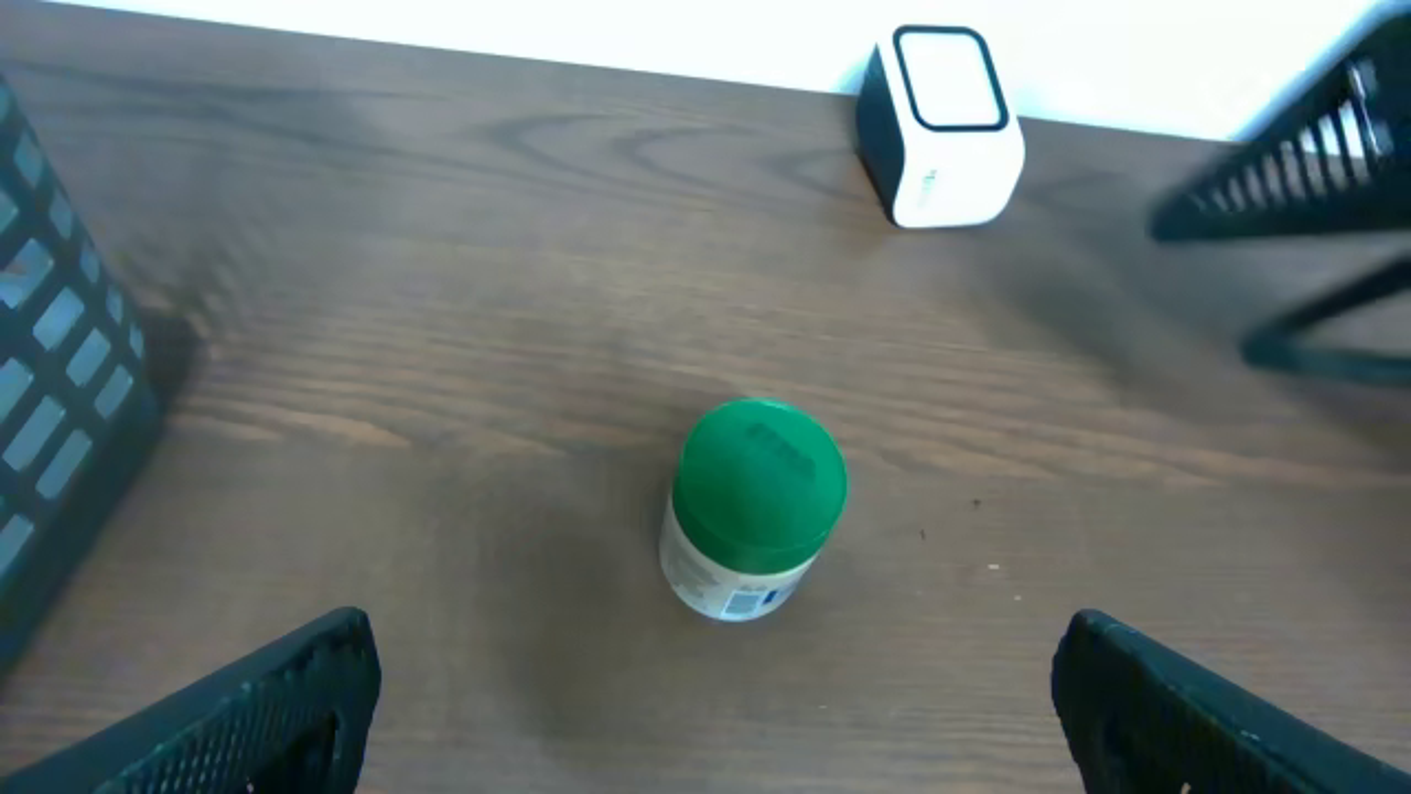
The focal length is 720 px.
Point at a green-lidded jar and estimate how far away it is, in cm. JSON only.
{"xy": [757, 499], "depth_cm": 26.6}
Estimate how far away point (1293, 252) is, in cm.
54.9
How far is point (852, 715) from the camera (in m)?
0.308
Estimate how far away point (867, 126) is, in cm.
51.5
